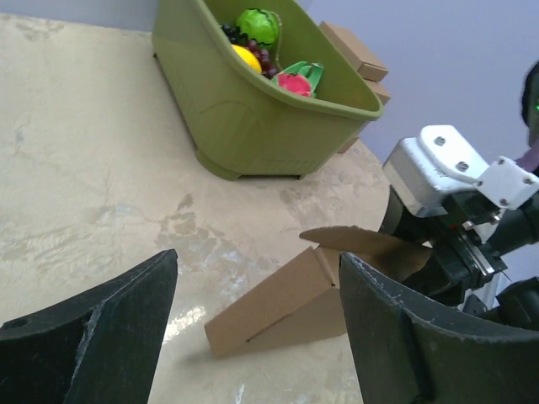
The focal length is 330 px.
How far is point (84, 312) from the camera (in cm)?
8.0
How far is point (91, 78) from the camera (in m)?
0.46
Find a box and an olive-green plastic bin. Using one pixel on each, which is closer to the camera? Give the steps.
Box: pixel (362, 59), depth ≈ 56.2 cm
Olive-green plastic bin: pixel (253, 128), depth ≈ 39.5 cm
Comparison: 39.5 < 56.2
Answer: olive-green plastic bin
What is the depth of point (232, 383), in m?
0.31
